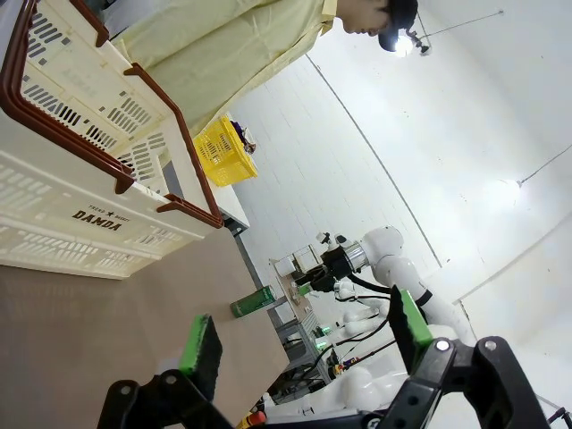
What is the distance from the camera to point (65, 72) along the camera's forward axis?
350 mm

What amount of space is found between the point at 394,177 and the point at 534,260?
2.50 metres

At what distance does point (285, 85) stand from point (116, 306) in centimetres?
509.8

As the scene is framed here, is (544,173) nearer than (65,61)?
No

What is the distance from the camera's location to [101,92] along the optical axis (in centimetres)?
42.0

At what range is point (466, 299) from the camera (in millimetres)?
4047

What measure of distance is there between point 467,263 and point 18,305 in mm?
4798

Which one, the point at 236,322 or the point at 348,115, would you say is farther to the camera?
the point at 348,115

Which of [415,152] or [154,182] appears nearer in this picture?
[154,182]

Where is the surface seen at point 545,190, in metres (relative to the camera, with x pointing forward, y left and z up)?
(3.733, -3.854, 0.432)

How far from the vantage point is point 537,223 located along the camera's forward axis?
377.2 centimetres

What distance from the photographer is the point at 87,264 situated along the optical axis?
37.2 centimetres

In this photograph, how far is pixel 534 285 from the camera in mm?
3728

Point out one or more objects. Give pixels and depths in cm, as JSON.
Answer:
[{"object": "can", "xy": [252, 301], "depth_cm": 89.9}, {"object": "basket", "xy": [81, 179], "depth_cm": 23.0}]

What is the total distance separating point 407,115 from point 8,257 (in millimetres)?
4914

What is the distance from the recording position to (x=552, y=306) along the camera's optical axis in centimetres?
358.3

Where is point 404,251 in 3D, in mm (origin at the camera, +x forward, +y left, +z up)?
(4357, -1650, -449)

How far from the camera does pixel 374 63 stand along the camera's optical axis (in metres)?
4.58
